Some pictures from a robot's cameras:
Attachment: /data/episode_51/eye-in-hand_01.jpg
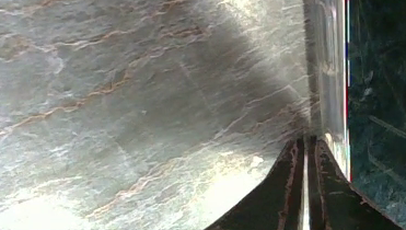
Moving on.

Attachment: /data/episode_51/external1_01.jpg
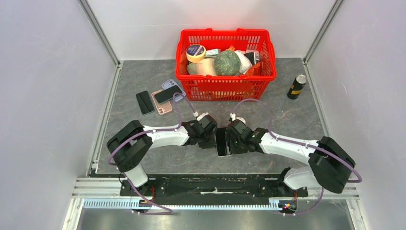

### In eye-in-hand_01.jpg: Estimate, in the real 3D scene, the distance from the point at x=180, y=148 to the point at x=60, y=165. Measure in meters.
0.031

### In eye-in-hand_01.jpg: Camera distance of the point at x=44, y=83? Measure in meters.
0.120

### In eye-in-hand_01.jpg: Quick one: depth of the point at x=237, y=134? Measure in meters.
0.141

